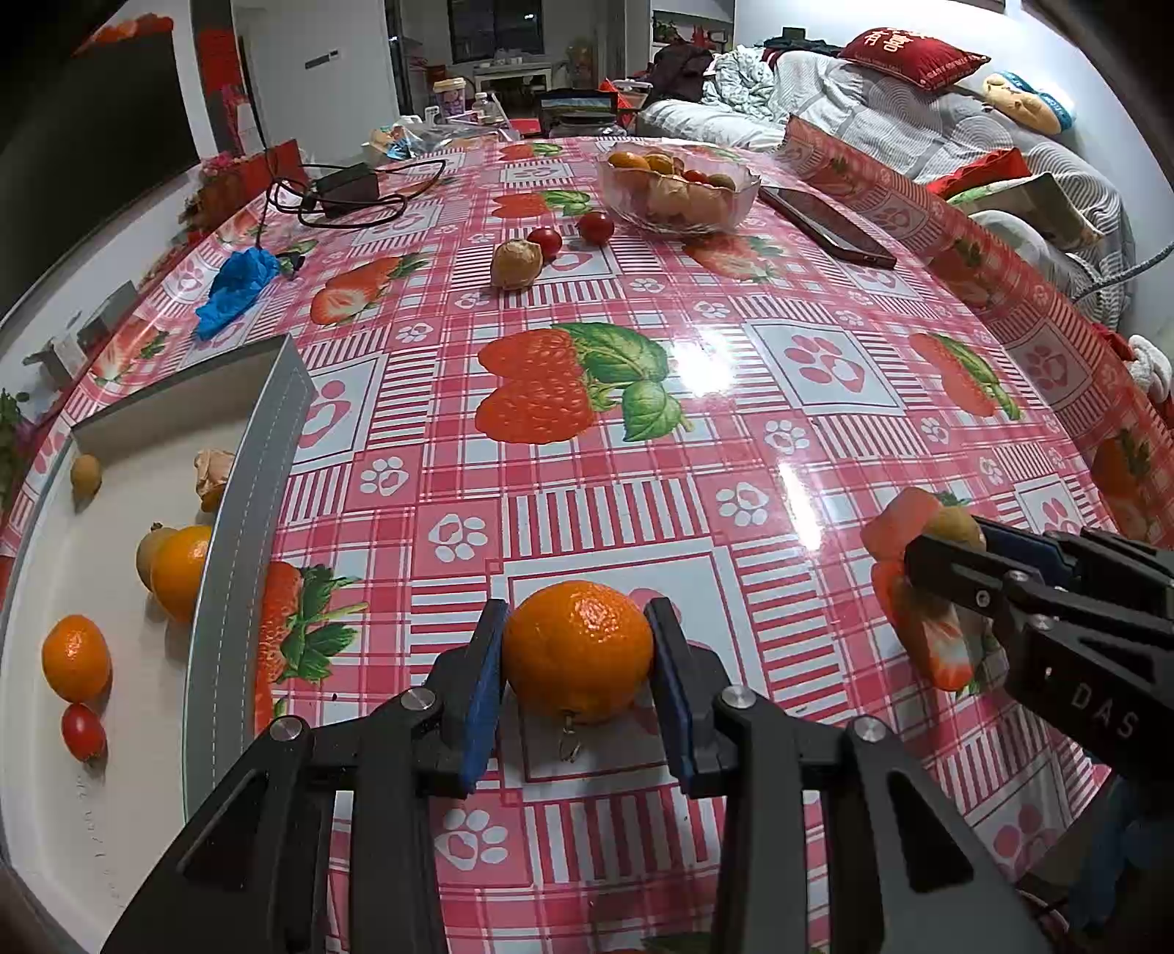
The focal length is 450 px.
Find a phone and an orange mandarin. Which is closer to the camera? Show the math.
Phone: at (828, 224), depth ≈ 29.8 cm
Orange mandarin: at (579, 650), depth ≈ 9.1 cm
Compare the depths: 9.1 < 29.8
Answer: orange mandarin
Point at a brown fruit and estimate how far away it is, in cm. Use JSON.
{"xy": [516, 263], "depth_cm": 21.6}
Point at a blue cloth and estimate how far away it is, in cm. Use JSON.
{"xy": [234, 290], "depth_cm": 26.1}
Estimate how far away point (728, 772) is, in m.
0.061
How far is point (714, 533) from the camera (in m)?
0.141
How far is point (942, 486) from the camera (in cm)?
15.0
